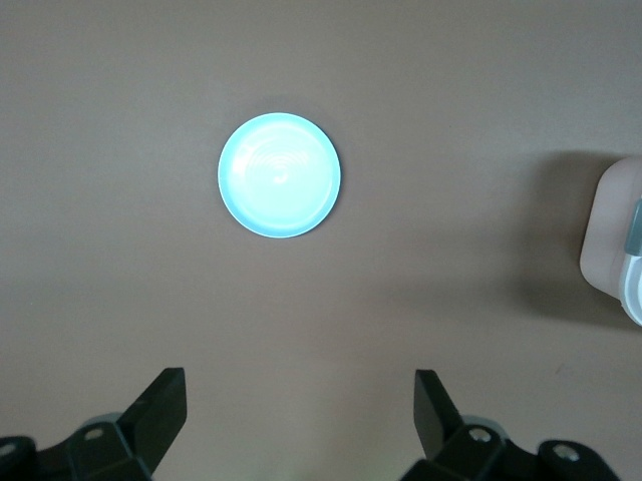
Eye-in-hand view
### Distance from the spot at 285,281 to the blue plate located at 279,174? (Unit: m) Digits only.
0.17

### What's the length of the vector from the spot at 174,361 to the spot at 105,186? (Unit: m) Digits only.
0.31

### How much distance separates the camera from the blue plate located at 279,174? (Unit: m) Digits only.
0.59

### how far away is the spot at 174,361 from the camera in this shot
(Unit: m) Digits only.
0.66

### At what distance from the camera does the spot at 494,40 appear? (Unit: m) Digits only.
0.55

### how far is it the spot at 494,40 to the spot at 43,106
(Unit: m) Digits only.
0.69

### What's the z-distance of the spot at 179,111 from the camera? (Unit: m) Digits only.
0.59

### From where this photo was taken, how far away is the spot at 43,106? (Unit: m) Digits only.
0.60

